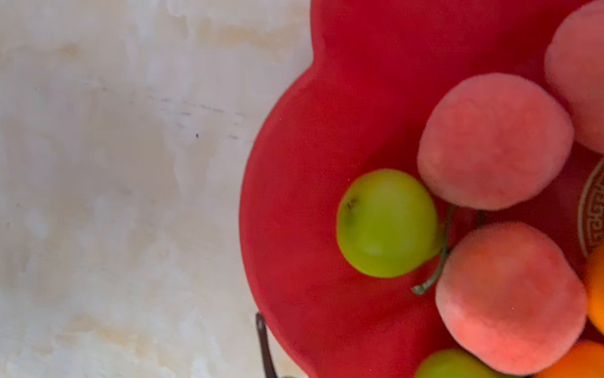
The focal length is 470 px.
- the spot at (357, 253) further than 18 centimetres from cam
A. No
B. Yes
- A. No
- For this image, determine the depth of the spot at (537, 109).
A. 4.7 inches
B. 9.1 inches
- A. 4.7 inches
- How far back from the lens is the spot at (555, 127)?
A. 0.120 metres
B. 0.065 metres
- A. 0.120 metres
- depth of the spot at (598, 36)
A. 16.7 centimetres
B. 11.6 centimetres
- B. 11.6 centimetres
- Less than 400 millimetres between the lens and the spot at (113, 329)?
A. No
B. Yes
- B. Yes
